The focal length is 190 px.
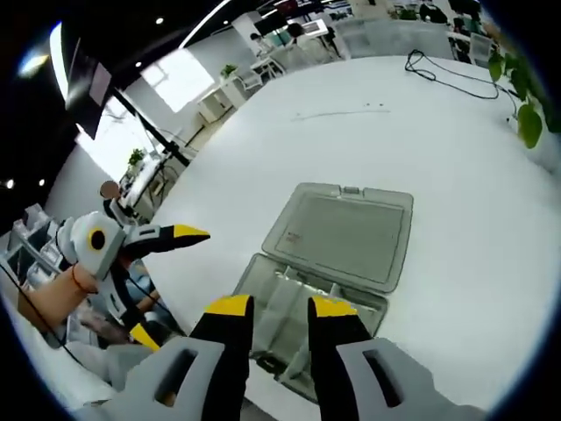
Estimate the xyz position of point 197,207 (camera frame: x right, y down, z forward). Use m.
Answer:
(-0.222, -0.019, 0.458)

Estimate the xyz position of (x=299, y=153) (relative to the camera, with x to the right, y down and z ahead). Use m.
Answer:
(0.037, -0.125, 0.369)

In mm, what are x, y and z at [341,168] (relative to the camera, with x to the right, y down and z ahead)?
(101, -76, 293)

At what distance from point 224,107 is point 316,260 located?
5.160m

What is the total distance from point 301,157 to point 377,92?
31.0 centimetres

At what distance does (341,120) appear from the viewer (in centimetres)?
37.0

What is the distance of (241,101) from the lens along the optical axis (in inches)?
129.44

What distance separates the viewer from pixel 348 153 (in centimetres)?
30.4

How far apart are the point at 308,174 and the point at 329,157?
5.3cm

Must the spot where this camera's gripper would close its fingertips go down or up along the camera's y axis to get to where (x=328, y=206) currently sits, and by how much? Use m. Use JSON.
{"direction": "up", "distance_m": 0.072}

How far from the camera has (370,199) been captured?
21.0 cm

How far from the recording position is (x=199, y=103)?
12.416 ft

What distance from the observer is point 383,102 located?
33.9 cm

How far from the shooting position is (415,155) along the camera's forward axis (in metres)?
0.231

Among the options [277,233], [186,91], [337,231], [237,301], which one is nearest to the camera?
[237,301]

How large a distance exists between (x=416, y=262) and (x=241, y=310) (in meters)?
0.190

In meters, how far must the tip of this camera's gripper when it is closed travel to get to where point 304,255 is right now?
0.089

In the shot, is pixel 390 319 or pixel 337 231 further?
pixel 337 231

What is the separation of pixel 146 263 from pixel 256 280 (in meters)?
0.467

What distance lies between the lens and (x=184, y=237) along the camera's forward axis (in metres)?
0.208

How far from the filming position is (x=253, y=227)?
31.6 centimetres

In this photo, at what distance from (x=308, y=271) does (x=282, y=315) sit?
3.05 inches

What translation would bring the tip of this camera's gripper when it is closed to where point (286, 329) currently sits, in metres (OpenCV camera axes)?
(0.002, 0.077, 0.068)

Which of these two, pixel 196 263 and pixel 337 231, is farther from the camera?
pixel 196 263

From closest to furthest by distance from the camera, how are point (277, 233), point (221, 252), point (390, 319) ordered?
point (390, 319)
point (277, 233)
point (221, 252)

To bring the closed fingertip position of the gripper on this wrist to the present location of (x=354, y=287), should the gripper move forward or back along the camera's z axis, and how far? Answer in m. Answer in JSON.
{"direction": "forward", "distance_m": 0.030}

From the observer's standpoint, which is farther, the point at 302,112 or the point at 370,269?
the point at 302,112
